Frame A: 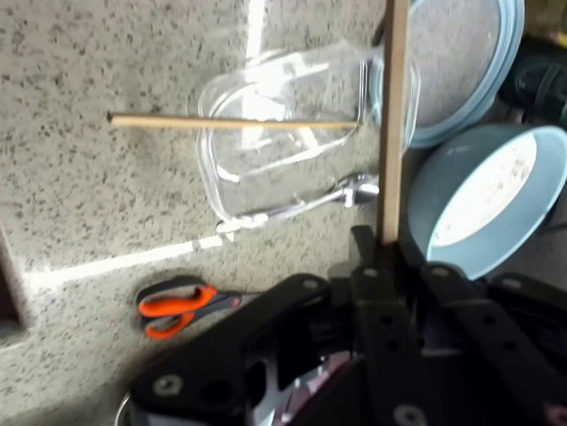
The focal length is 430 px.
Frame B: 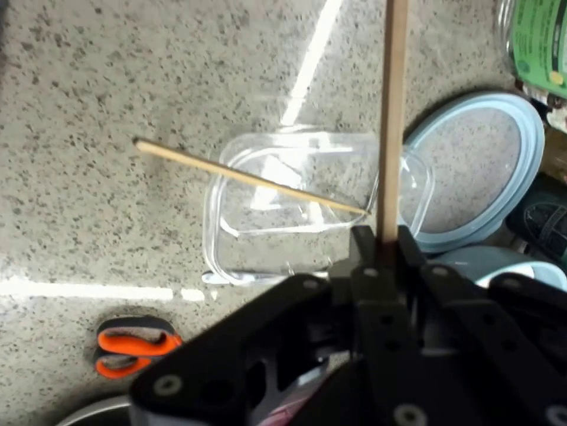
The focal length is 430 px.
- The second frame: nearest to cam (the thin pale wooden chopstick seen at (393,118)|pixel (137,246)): The thin pale wooden chopstick seen at (393,118)
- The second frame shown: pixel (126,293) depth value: 400 mm
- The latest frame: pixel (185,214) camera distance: 376 mm
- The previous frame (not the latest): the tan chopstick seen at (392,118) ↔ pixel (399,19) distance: 30 mm
